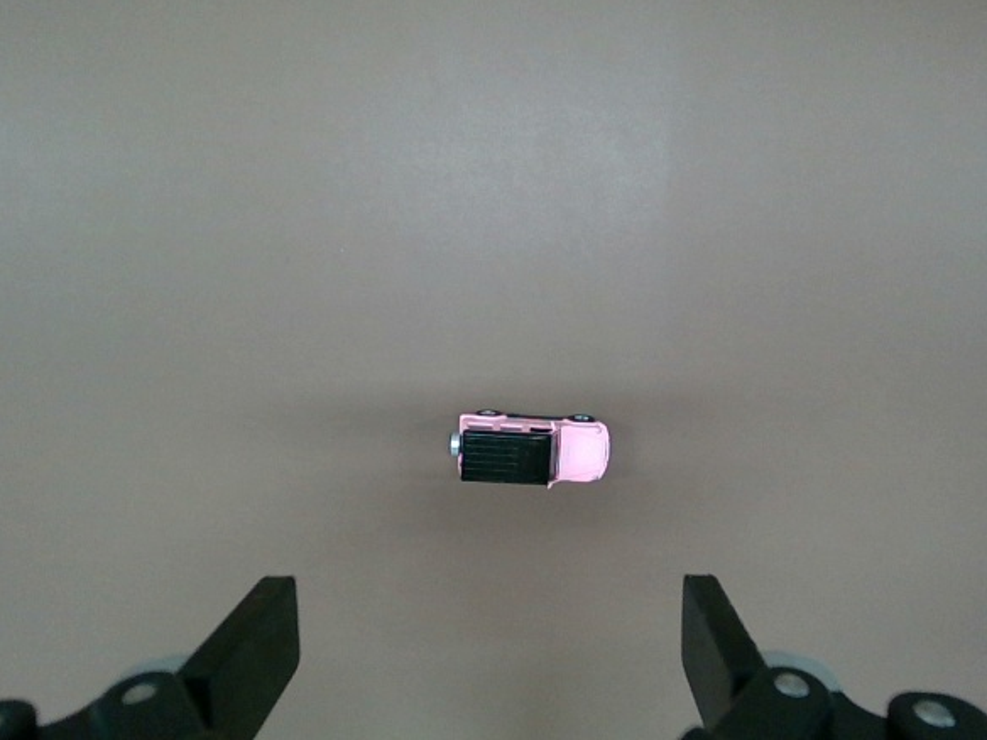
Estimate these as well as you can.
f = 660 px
Moving straight along its axis, the tool tip reaches the level of the pink jeep toy after 35.1 centimetres.
